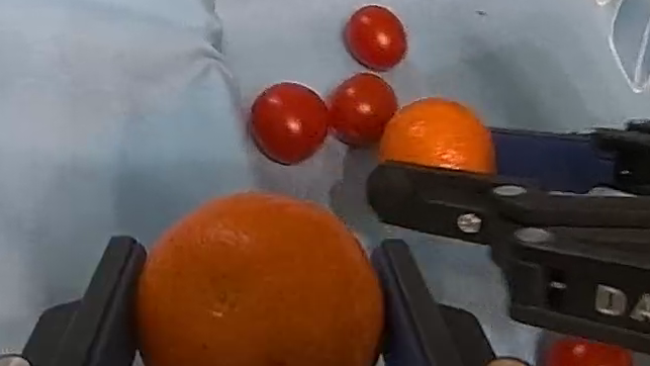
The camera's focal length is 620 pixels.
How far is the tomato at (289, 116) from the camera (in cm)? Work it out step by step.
Real span ≈ 2.9 cm
Endpoints: (289, 83), (289, 163)
Span in pixels = 163 - 83 = 80 px
Distance = focal length × real span / span in pixels = 620 × 2.9 / 80 = 22.5 cm
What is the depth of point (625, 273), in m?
0.093
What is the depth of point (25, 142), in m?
0.206
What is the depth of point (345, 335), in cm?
9.1
